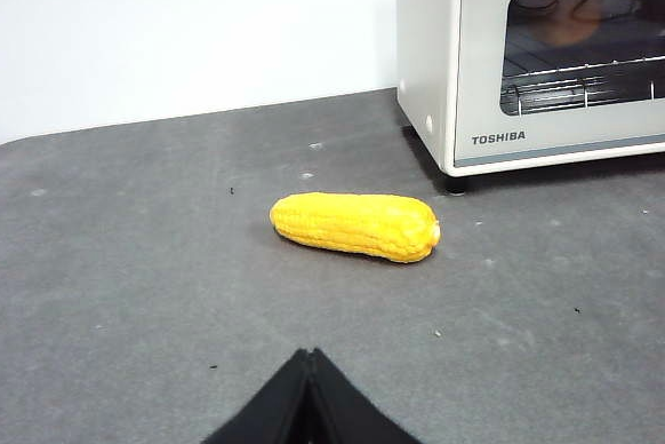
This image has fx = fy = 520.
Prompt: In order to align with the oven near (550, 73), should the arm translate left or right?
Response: From what I can see, right.

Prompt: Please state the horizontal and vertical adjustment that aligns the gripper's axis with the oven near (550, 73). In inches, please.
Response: It's 6.9 in right and 2.6 in up.

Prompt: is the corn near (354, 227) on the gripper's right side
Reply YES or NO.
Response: YES

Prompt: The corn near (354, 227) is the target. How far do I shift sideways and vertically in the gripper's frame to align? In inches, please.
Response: It's 1.3 in right and 1.4 in down in the gripper's frame.

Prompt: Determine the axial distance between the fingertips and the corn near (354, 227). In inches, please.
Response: 9.8 in along the approach axis.

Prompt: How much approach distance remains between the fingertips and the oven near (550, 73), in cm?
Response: It's 29.7 cm.

